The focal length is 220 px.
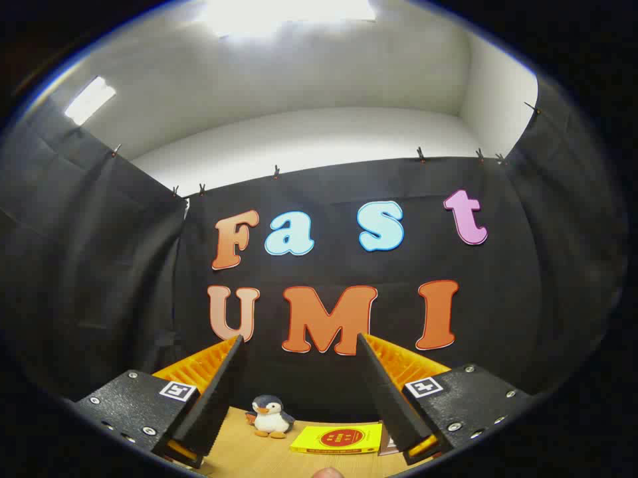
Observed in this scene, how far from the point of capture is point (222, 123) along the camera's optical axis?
1627 mm

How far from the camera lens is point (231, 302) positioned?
895 millimetres

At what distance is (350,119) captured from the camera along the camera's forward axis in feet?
4.124

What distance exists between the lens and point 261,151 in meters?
1.312

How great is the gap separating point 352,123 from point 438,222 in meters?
0.934

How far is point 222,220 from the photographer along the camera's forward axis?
109.4cm

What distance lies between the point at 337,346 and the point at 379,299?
25.1 cm

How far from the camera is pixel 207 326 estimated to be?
0.885 m

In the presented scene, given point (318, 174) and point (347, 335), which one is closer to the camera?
point (347, 335)

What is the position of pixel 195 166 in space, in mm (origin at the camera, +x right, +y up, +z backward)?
(-979, 691, -1462)

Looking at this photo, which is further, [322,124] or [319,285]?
[322,124]

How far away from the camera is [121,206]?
78.0 centimetres

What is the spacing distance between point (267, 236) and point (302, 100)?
1395 millimetres

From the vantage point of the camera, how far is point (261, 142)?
1356 millimetres

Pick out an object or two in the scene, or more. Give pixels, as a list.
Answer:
- penguin (270,416)
- yellow book (337,438)
- table (239,455)

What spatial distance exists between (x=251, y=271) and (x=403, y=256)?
2.102ft

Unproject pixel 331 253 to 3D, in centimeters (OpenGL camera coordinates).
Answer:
(4.9, -6.4, -85.9)

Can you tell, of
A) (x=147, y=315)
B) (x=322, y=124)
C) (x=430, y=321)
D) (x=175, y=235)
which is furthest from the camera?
(x=322, y=124)
